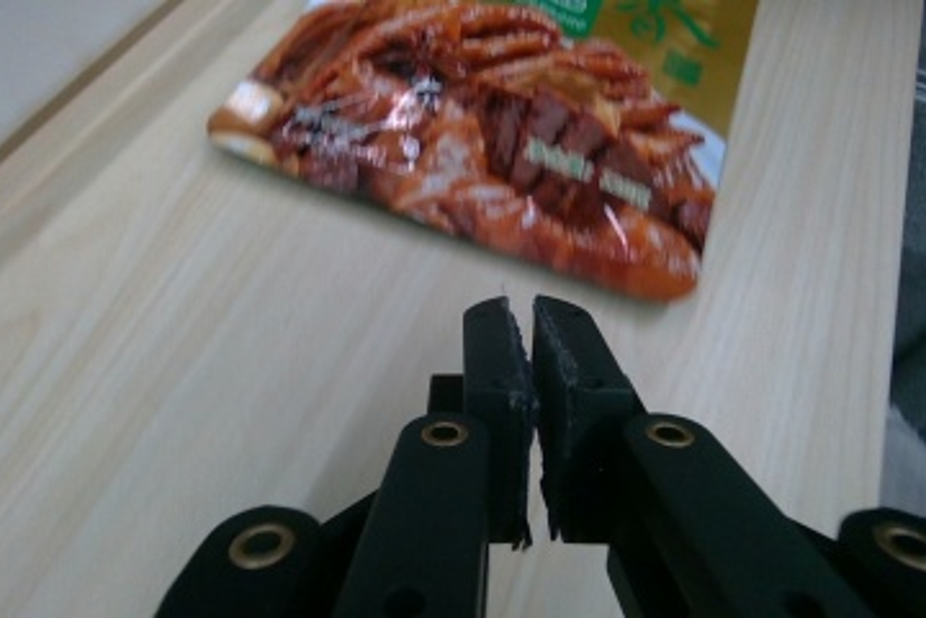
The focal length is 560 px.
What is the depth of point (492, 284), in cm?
17.1
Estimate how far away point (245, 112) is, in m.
0.18
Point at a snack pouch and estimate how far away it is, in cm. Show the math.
Pixel: (520, 122)
Opposite edges: (265, 56), (720, 154)
Apparent size = sqrt((720 - 265)^2 + (154 - 56)^2) = 465 px
True size ≈ 16.3 cm
Depth = focal length * true size / apparent size = 560 * 16.3 / 465 = 19.6 cm
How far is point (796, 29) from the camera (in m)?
0.23
